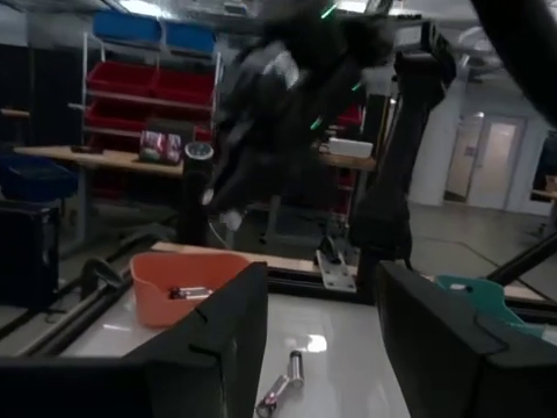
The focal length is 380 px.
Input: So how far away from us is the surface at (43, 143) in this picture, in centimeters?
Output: 346.8 centimeters
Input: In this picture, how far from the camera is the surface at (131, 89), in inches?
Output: 139.1 inches
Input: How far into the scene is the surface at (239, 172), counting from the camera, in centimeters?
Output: 35.6 centimeters
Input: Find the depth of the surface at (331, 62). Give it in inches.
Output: 13.6 inches
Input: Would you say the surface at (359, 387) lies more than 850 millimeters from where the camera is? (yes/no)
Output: no
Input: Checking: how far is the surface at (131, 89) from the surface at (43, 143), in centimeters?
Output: 94.1 centimeters
